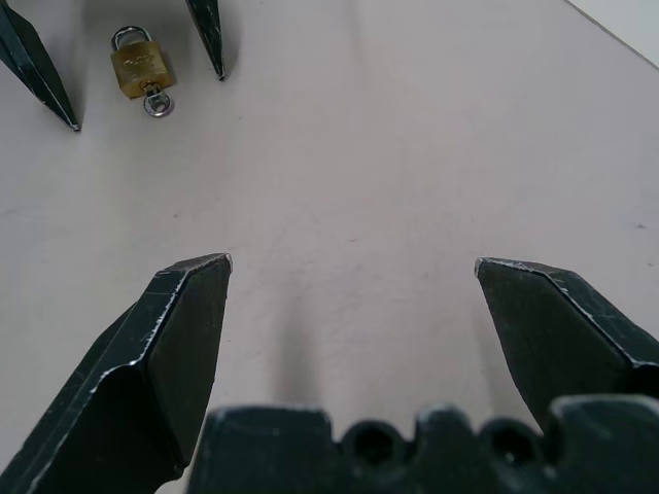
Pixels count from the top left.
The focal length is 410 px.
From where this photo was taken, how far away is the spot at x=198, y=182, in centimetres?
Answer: 17.4 cm
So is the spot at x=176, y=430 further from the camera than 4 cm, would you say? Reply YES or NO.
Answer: YES
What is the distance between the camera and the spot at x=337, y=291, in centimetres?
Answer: 15.3 cm
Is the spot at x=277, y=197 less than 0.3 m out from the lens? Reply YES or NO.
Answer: YES
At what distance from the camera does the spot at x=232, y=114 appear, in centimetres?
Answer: 18.9 cm
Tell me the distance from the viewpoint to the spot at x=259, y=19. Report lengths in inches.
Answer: 8.4 in
